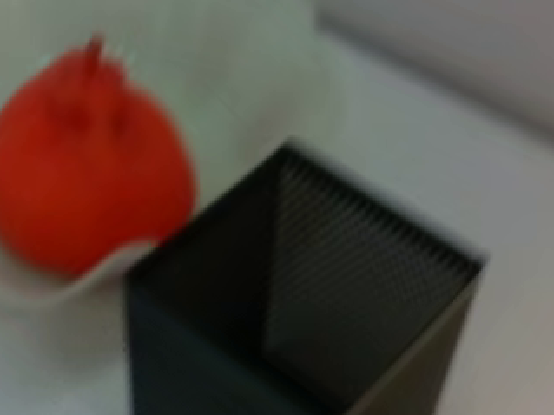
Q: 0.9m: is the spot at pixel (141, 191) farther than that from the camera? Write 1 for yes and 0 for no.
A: 0
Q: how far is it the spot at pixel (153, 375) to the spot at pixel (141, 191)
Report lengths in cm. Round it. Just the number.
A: 11
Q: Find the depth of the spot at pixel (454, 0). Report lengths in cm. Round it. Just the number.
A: 48
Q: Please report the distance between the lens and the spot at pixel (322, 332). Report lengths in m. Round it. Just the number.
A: 0.36
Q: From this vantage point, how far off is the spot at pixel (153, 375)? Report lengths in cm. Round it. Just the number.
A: 30
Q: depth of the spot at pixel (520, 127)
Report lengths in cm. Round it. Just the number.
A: 50
